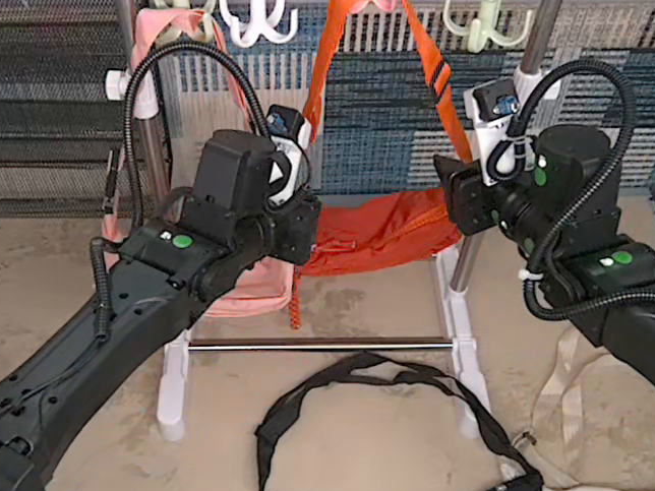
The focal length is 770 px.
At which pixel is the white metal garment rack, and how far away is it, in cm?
(176, 349), 100.9 cm
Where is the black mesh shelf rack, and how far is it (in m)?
(21, 82), 1.093 m
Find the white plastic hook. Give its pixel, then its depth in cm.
(245, 35), 72.9 cm
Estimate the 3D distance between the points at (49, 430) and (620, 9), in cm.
91.7
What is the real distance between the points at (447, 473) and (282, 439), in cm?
20.4
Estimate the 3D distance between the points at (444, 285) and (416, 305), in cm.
5.5
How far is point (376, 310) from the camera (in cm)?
109.1
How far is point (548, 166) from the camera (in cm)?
62.6
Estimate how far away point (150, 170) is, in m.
0.866
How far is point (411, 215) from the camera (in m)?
0.944
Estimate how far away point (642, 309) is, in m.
0.568
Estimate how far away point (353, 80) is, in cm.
110.0
